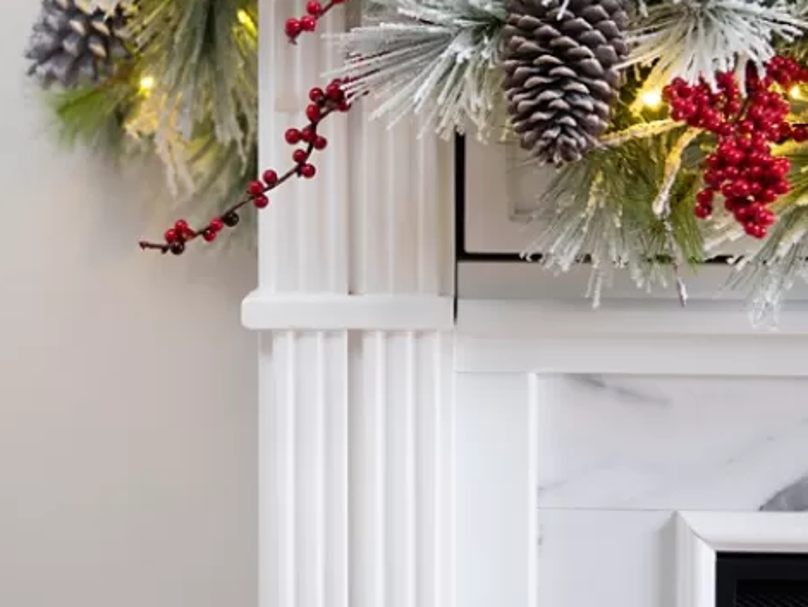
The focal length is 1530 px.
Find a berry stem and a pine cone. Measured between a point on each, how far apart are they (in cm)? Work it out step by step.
Berry stem: pixel (269, 177), depth ≈ 74.4 cm
Pine cone: pixel (563, 71), depth ≈ 68.2 cm
Gap across the image ≈ 14.8 cm
Depth gap = 74.4 − 68.2 = 6.2 cm
Straight-line distance = √(gap across the image² + depth gap²) = √(14.8² + 6.2²) = 16.0 cm
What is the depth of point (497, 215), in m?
0.810
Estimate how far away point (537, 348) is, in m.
0.811
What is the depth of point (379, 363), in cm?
80.4
